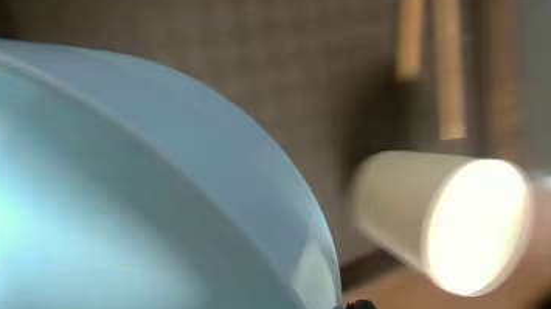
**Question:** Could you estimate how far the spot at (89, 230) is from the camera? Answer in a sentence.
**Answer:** From the viewpoint of this photo, the spot at (89, 230) is 0.127 m away.

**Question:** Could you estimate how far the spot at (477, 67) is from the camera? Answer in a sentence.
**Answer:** From the viewpoint of this photo, the spot at (477, 67) is 0.347 m away.

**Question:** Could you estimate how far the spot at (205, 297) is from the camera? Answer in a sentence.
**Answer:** From the viewpoint of this photo, the spot at (205, 297) is 0.128 m away.

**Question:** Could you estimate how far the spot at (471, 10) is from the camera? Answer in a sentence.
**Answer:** From the viewpoint of this photo, the spot at (471, 10) is 0.335 m away.

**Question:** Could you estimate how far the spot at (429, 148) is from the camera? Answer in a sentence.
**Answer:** From the viewpoint of this photo, the spot at (429, 148) is 0.343 m away.

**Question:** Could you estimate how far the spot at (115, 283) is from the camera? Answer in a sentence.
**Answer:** From the viewpoint of this photo, the spot at (115, 283) is 0.132 m away.

